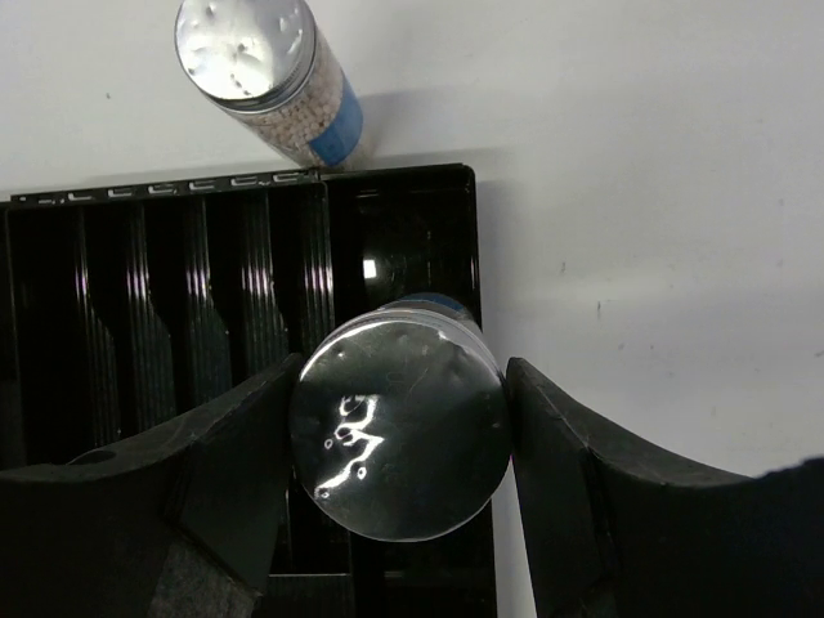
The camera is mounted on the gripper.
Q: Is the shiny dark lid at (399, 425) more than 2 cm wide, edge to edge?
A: Yes.
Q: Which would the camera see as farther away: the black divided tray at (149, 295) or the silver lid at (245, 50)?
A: The black divided tray, it's more distant.
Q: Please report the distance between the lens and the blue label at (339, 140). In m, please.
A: I'd say 0.285 m.
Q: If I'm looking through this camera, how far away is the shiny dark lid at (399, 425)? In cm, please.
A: Depth: 12.5 cm.
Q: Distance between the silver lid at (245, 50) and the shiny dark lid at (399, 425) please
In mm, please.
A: Estimated: 169 mm.
